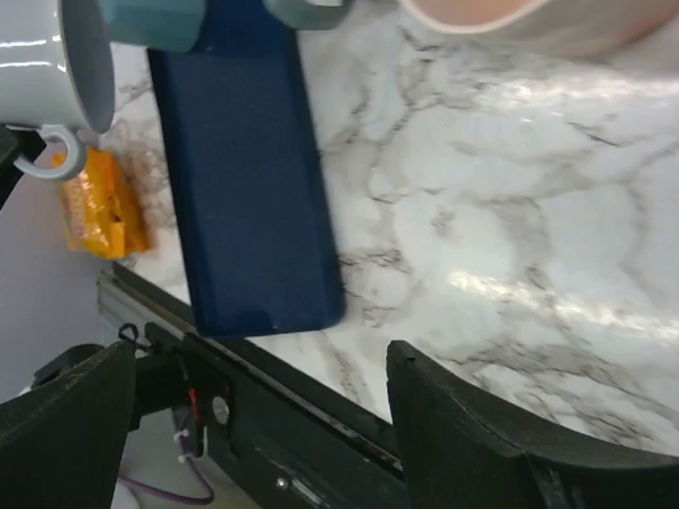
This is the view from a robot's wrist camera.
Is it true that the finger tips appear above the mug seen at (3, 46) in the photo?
No.
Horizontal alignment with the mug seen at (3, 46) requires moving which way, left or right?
Left.
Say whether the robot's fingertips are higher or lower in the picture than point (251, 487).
Higher.
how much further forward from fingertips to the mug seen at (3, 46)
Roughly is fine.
0.17 metres.
